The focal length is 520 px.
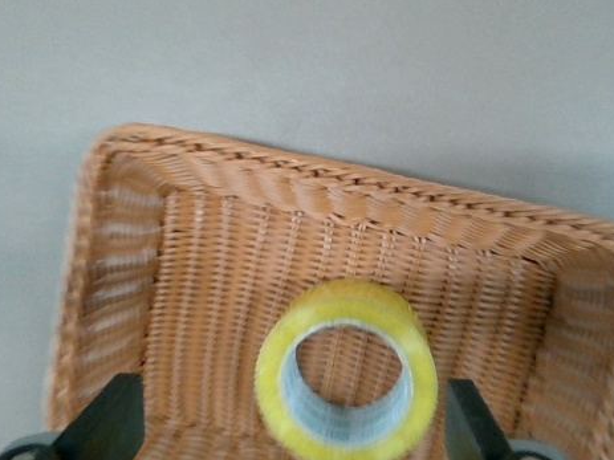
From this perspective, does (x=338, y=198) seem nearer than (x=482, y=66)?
Yes

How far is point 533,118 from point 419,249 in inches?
4.61

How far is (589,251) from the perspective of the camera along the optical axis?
0.295m

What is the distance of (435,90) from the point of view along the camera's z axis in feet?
1.121

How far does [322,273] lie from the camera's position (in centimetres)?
36.2

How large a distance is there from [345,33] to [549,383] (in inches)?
10.77

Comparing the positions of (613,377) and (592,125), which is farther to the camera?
(592,125)

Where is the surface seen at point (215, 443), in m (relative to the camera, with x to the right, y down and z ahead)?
(-0.066, 0.154, 0.378)

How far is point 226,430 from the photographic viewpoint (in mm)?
386

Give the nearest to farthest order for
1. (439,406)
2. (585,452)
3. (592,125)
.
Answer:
(585,452)
(592,125)
(439,406)

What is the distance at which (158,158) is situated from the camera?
318mm

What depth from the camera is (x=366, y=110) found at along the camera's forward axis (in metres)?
0.349

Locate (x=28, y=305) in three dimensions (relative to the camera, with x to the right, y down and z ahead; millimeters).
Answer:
(-209, 56, 394)

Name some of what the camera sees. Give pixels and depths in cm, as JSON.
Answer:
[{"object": "tape", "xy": [349, 393], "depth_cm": 37.2}]

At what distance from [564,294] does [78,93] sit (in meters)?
0.364

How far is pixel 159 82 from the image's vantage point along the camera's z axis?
0.363m

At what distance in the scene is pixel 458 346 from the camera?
35.7cm

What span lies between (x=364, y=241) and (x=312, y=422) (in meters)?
0.123
